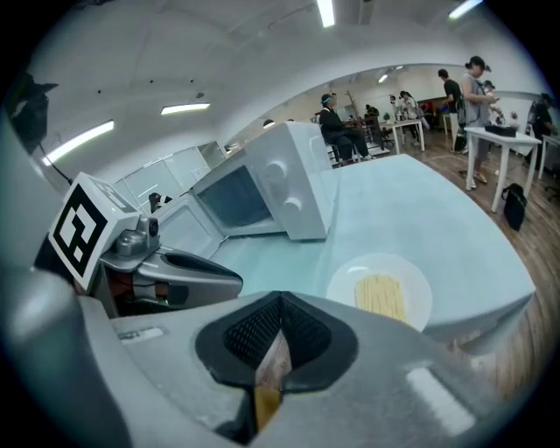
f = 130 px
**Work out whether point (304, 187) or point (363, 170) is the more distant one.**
point (363, 170)

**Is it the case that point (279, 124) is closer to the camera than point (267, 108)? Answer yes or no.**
yes

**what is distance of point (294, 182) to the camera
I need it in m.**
around 0.225 m

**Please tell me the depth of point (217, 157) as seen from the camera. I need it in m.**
around 3.824 m

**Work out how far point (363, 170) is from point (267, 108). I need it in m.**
around 3.797 m

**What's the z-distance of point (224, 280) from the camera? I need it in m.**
around 0.122 m

